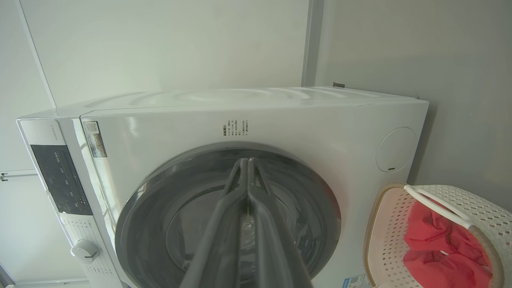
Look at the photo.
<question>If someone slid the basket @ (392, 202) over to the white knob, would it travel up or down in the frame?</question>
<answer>down</answer>
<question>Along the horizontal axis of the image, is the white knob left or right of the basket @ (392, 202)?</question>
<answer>left</answer>
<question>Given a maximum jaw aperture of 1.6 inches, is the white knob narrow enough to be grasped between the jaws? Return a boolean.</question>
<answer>false</answer>
